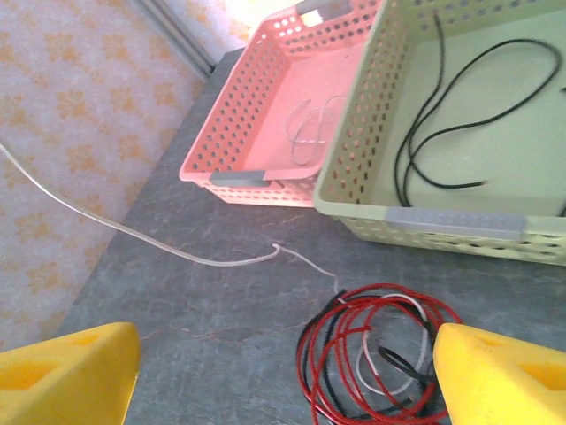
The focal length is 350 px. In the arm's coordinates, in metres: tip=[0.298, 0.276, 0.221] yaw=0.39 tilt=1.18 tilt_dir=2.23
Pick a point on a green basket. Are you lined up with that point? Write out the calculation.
Green basket: pixel (500, 219)
Where the gripper would land, going straight down: (451, 415)
Gap right in the picture ≈ 0.067 m
Gap up in the picture ≈ 0.084 m
Picture right, in the arm's axes = (cos(yaw), sin(yaw)) = (cos(0.39), sin(0.39)) = (0.925, 0.380)
Picture up, in the arm's axes = (-sin(yaw), cos(yaw)) = (-0.380, 0.925)
Move = gap right × picture right + gap up × picture up = 0.067 × (0.925, 0.380) + 0.084 × (-0.380, 0.925) = (0.030, 0.103) m
Target = tip + move = (0.298, 0.276) + (0.030, 0.103) = (0.328, 0.379) m
Distance to move = √(0.030² + 0.103²) = 0.107 m
Lined up (within 0.02 m)? 0.107 ≥ 0.02, so no
